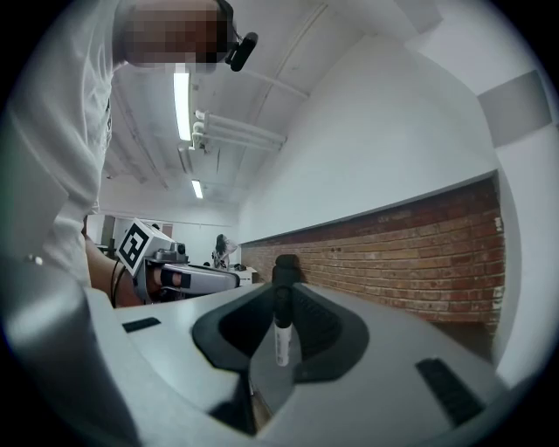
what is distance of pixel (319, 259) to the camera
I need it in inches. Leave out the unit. 48.4
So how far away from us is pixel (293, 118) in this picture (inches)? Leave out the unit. 67.1
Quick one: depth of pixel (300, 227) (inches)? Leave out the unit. 52.7
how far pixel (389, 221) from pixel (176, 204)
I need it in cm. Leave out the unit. 597.1
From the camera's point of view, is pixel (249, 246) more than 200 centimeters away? Yes
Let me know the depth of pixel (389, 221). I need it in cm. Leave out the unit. 68.9
